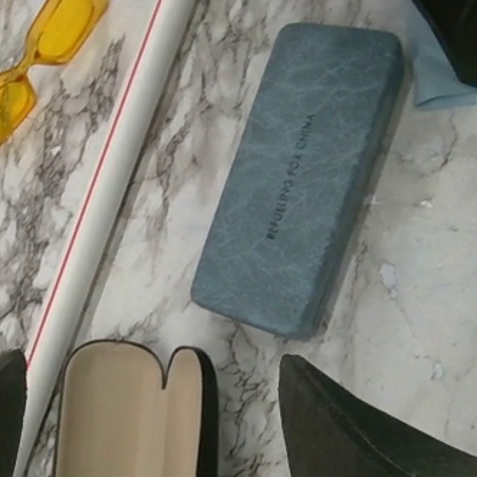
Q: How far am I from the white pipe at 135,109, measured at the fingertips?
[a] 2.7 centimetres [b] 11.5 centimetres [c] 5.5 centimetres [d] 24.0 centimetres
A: d
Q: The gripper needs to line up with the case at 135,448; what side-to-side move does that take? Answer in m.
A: Left by 0.018 metres
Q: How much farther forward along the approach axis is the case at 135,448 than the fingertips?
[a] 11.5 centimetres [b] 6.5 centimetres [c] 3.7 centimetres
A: b
